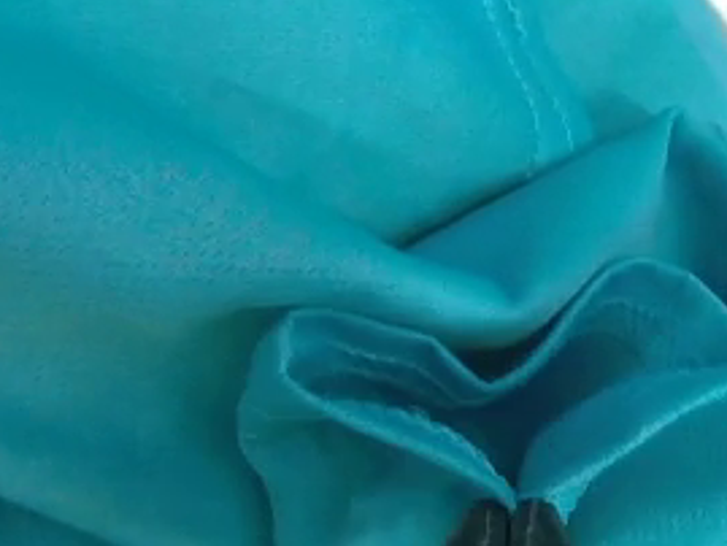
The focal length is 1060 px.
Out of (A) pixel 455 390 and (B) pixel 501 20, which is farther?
(B) pixel 501 20

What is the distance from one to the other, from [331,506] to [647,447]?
5.0 centimetres

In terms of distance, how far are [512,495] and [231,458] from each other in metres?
0.043

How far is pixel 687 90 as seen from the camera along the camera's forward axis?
21.6cm

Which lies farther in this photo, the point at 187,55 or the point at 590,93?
the point at 590,93

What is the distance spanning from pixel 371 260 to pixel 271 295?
0.050 feet

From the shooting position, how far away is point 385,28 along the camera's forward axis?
0.176 metres

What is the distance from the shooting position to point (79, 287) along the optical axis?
0.469 feet

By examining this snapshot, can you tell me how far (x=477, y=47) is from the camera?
0.605 ft

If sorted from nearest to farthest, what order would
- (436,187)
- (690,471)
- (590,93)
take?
1. (690,471)
2. (436,187)
3. (590,93)

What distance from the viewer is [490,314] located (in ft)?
0.540

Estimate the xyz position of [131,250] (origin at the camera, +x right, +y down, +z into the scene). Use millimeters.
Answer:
(-29, -3, 143)

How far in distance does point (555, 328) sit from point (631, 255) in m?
0.022

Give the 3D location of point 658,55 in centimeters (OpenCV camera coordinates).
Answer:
(5.9, -4.4, 21.1)

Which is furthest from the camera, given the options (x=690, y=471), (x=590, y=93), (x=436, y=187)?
(x=590, y=93)

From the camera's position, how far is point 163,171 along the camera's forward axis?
0.144m

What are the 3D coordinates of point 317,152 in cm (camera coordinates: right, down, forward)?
(-0.7, -1.9, 17.5)

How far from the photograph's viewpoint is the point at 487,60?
18.6 centimetres

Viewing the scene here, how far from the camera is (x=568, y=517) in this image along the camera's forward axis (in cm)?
16.0

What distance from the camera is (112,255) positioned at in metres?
0.142

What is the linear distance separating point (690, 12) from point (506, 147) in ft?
0.194

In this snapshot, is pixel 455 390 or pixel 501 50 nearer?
pixel 455 390
